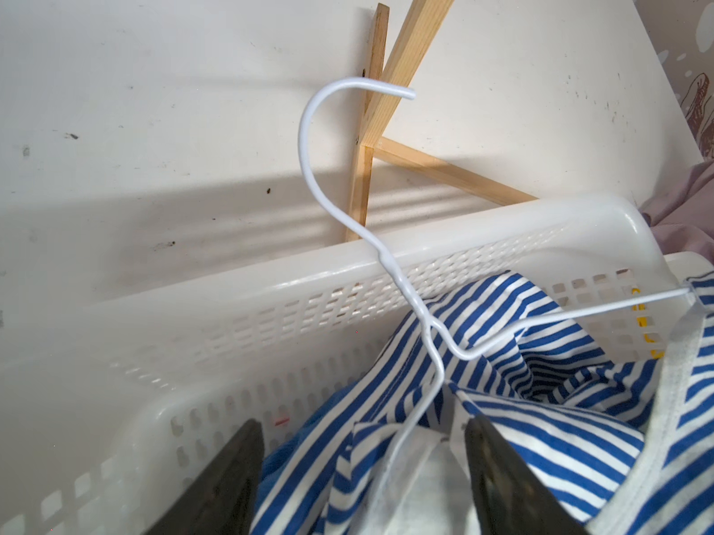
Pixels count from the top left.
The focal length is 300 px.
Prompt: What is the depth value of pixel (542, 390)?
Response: around 0.22 m

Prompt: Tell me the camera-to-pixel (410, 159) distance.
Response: around 0.26 m

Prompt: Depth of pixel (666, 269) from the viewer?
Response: around 0.19 m

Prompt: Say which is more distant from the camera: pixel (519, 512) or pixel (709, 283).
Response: pixel (709, 283)

